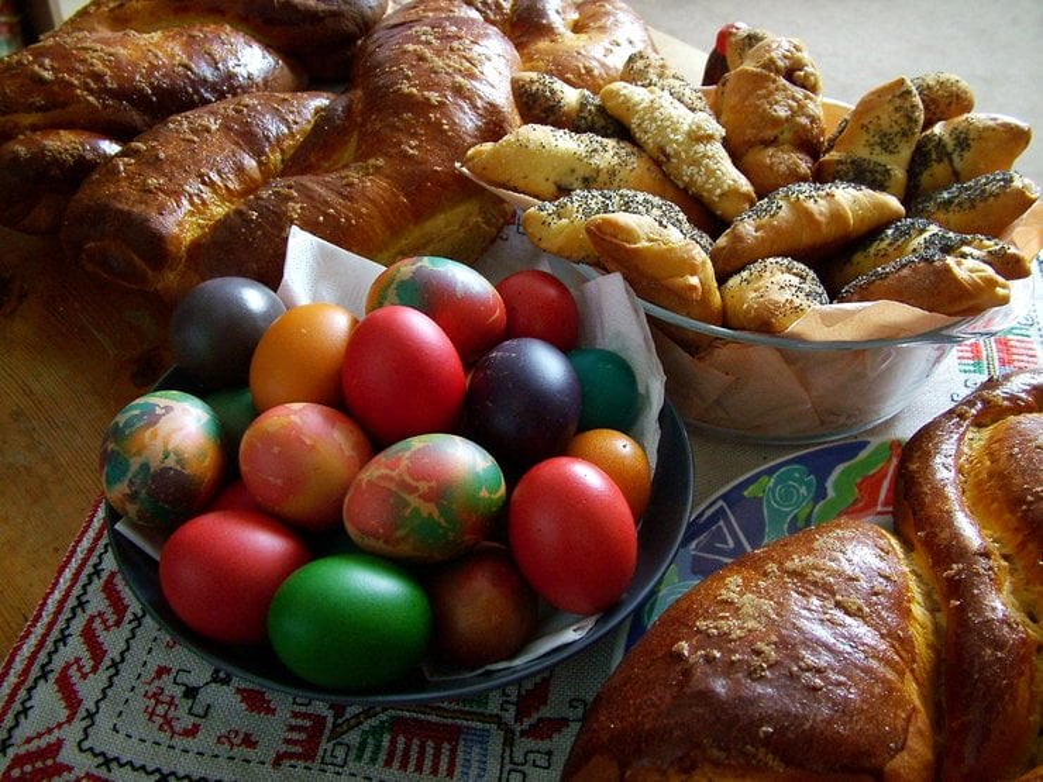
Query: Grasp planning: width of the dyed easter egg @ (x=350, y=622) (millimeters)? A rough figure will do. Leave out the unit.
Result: 46
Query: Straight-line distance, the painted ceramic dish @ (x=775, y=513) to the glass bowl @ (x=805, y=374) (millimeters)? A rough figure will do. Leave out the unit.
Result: 59
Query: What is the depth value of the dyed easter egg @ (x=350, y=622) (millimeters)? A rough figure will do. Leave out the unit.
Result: 424
